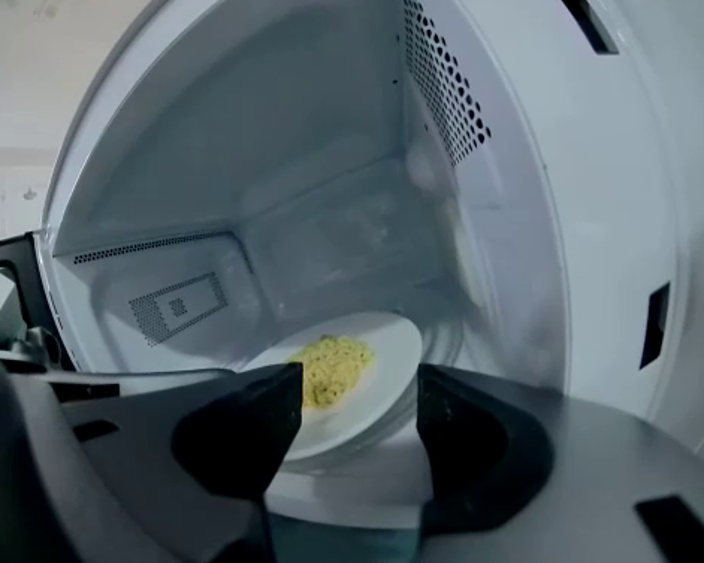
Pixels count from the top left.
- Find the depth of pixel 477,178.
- 2.5 inches.
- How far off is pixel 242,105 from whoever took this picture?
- 3.3 inches, roughly.
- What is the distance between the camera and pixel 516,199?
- 1.7 inches, roughly.
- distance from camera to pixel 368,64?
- Close to 3.2 inches.
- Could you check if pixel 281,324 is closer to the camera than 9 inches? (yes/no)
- No.
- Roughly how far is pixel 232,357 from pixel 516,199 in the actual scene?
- Roughly 12.5 inches.
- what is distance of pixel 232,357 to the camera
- Close to 10.6 inches.
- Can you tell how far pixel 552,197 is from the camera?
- Around 1.3 inches.
